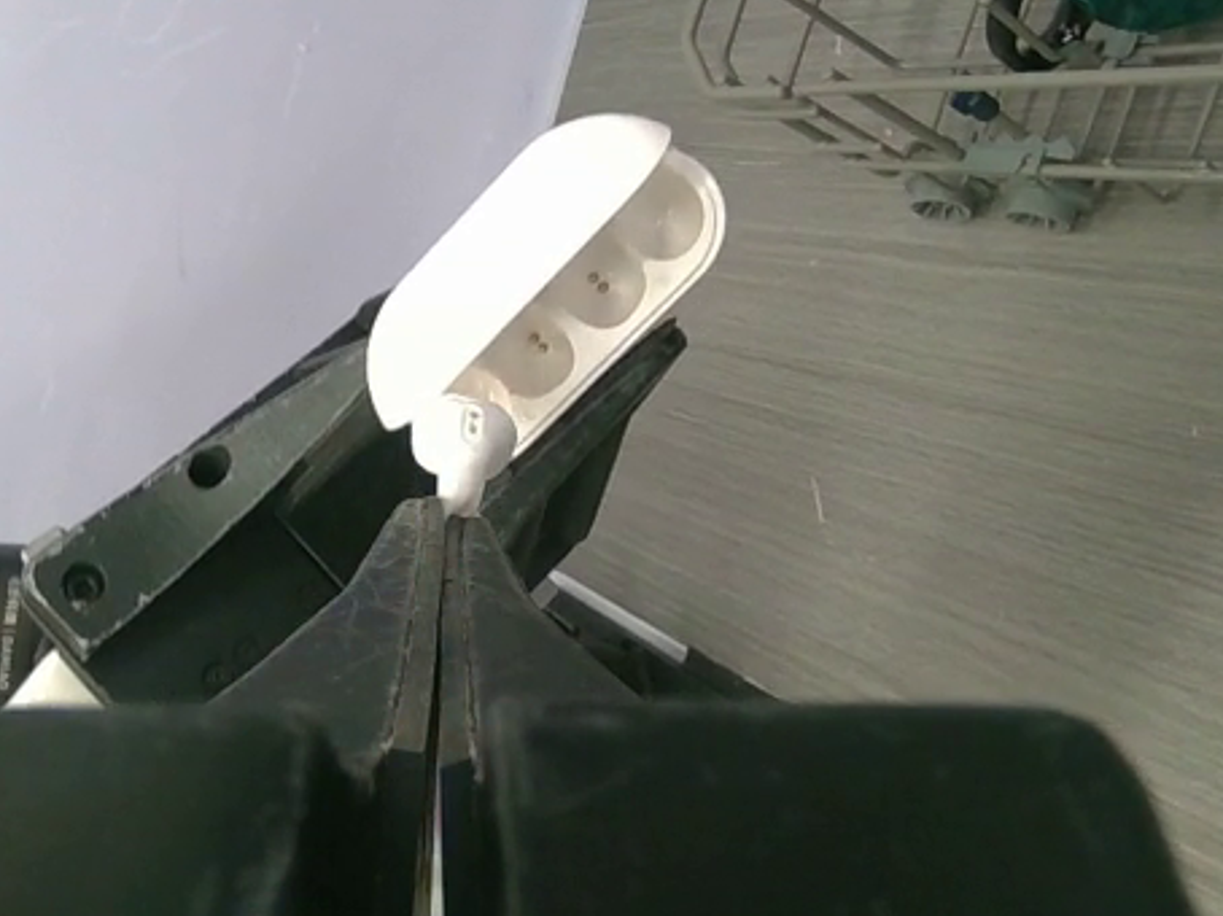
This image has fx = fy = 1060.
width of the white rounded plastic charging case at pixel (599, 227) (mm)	35
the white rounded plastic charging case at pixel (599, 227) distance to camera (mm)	157
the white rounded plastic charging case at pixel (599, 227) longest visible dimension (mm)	63
